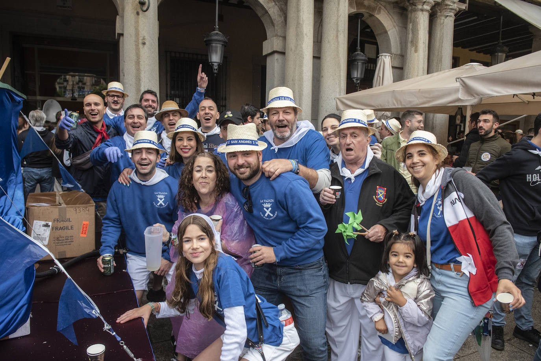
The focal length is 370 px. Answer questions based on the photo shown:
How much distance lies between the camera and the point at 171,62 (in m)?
11.2

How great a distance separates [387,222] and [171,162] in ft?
7.32

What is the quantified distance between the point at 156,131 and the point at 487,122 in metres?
4.57

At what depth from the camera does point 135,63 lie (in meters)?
6.34

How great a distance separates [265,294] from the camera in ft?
9.87

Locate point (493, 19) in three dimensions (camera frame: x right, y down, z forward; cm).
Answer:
(789, -569, 1295)

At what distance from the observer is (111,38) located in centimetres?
1045

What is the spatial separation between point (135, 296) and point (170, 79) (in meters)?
9.55

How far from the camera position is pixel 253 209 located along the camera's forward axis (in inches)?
112

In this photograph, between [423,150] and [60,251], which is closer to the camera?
[423,150]

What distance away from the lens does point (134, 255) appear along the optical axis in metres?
3.46

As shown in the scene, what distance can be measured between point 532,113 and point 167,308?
8.17 metres

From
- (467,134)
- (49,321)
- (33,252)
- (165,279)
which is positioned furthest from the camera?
(467,134)

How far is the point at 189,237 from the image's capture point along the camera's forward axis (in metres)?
2.43

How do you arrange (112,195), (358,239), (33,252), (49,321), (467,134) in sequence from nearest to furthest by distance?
(33,252), (49,321), (358,239), (112,195), (467,134)

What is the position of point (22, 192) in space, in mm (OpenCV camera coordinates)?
(-1760, 87, 2602)

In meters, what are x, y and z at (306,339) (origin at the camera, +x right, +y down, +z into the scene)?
(0.28, 1.23, 2.82)

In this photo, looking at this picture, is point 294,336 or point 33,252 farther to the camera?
point 294,336

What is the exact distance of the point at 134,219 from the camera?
3404 mm

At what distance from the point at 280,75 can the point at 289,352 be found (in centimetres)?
688

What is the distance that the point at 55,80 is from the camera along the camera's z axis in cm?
1026

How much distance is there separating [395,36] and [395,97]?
4.27 metres

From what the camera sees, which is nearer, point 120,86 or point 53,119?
point 120,86
